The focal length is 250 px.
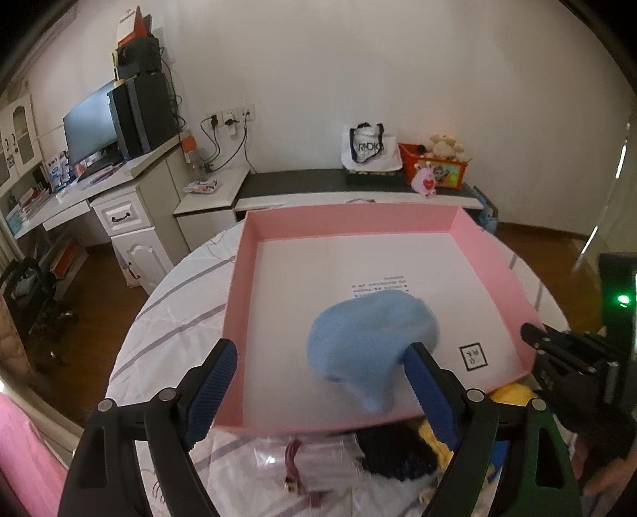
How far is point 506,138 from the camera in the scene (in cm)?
97.9

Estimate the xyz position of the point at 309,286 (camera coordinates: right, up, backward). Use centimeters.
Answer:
(-1.0, -1.0, -28.3)

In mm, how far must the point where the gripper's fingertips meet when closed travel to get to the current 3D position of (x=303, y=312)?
131

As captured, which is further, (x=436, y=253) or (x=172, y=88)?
(x=172, y=88)

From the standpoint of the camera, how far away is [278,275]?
29.6 centimetres

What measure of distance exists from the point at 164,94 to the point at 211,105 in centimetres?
27.0

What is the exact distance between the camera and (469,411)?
0.06m

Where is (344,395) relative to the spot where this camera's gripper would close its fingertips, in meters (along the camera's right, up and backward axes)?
(0.023, -0.068, -0.071)

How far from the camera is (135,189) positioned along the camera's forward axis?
0.73 meters

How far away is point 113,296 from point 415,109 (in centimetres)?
210.1

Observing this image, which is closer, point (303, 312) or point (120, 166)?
point (303, 312)

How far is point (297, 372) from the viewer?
0.716ft

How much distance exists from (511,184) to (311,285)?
1.67 m

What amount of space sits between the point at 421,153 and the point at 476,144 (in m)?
0.38

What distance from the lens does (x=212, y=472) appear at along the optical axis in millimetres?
149

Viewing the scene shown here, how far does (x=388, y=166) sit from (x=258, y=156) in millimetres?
643

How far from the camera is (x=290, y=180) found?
1.18m

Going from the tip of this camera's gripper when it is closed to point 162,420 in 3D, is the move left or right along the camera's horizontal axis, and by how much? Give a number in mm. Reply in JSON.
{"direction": "left", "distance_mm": 46}

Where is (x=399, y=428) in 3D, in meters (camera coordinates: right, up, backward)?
(0.064, -0.120, -0.167)

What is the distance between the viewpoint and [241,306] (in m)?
0.24

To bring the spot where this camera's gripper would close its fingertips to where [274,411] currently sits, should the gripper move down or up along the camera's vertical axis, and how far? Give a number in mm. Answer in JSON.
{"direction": "down", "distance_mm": 80}

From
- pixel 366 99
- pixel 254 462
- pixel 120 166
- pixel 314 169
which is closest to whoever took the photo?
pixel 254 462

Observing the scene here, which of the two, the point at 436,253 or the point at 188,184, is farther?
the point at 188,184

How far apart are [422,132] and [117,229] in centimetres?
153.1

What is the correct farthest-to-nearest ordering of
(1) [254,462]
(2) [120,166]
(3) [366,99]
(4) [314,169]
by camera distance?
(4) [314,169] → (3) [366,99] → (2) [120,166] → (1) [254,462]

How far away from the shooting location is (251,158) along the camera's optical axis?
1.16m

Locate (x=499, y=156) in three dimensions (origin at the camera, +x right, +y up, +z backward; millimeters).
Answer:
(1060, 713, -1073)
